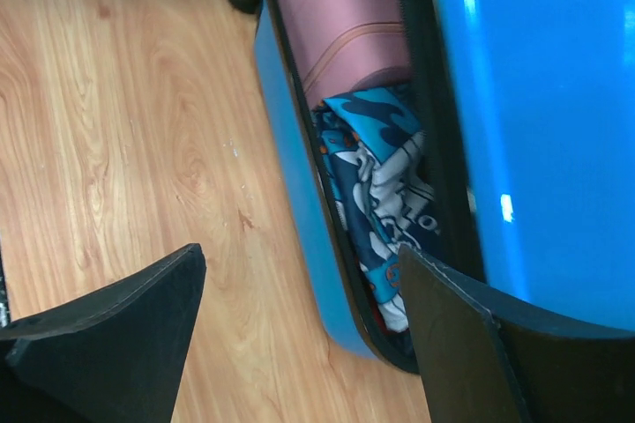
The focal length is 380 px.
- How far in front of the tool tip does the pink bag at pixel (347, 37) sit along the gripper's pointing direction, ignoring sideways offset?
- 206 mm
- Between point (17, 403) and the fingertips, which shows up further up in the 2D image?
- The fingertips
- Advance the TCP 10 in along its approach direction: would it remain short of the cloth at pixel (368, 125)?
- No
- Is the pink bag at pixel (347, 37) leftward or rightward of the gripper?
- Right
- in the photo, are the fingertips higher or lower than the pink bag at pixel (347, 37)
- Lower
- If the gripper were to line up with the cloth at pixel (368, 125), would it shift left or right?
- Right
